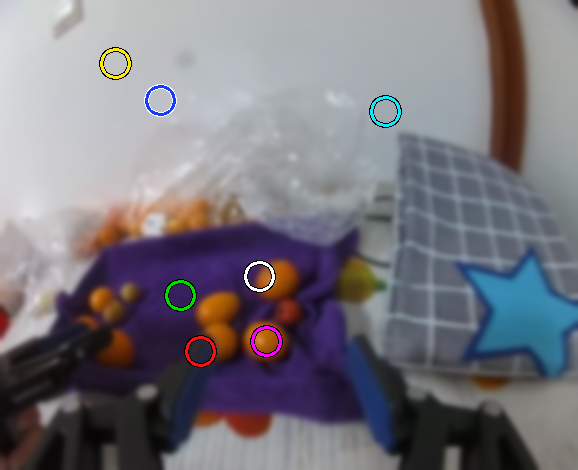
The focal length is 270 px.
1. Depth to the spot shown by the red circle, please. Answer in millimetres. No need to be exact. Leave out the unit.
88
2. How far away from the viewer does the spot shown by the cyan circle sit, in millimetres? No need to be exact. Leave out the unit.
425
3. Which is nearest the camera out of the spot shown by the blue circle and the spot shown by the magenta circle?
spot shown by the magenta circle
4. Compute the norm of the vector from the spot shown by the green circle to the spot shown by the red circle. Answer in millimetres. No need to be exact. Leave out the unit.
223
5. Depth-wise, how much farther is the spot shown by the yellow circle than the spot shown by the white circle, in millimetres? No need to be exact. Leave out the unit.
102
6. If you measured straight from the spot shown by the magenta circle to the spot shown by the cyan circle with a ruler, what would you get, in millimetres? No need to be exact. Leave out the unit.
421
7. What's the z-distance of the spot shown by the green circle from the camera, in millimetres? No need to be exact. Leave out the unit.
290
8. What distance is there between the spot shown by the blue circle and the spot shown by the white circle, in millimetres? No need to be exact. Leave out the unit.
385
